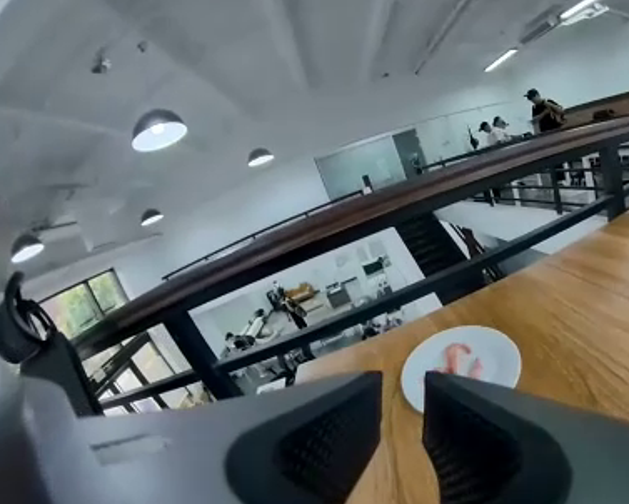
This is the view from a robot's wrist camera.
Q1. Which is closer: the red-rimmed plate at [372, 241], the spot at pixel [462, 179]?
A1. not in the image

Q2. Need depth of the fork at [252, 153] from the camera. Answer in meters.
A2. fork not found

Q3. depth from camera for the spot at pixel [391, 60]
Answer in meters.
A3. 4.53

